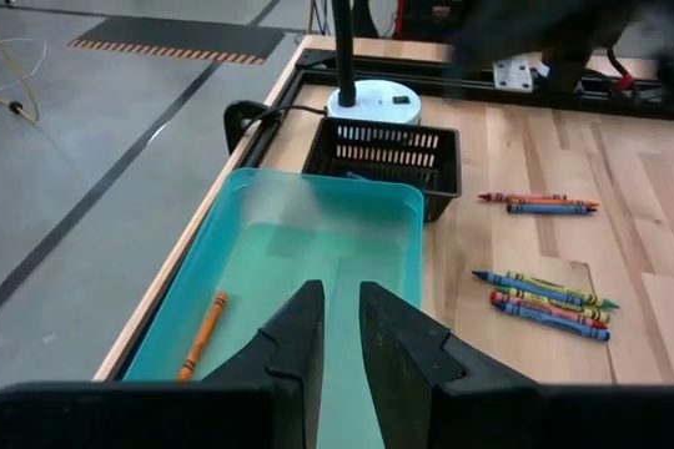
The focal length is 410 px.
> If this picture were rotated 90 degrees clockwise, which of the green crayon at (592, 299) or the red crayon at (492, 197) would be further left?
the green crayon
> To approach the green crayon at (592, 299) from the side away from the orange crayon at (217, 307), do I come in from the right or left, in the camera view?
right
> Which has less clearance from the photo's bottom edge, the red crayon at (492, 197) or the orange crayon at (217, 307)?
the orange crayon
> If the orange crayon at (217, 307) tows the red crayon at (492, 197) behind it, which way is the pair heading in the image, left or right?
left
